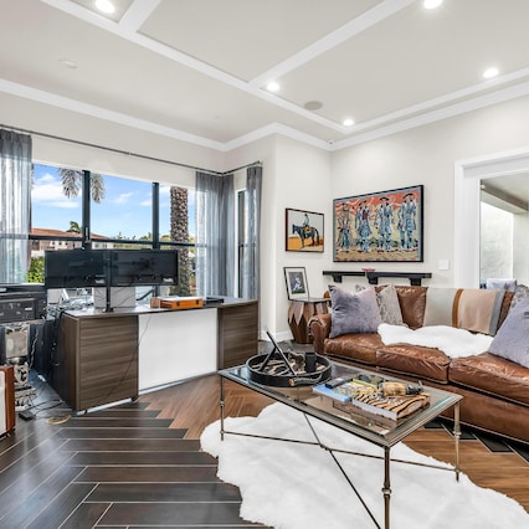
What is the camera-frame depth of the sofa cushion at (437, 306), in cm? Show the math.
Opposite edges: (439, 287), (439, 325)
Actual span across the view ~ 35.9 cm
Span in pixels = 325 - 287 = 38 px
Focal length ~ 350 px
Depth = focal length * actual span / span in pixels = 350 * 35.9 / 38 = 330.7 cm
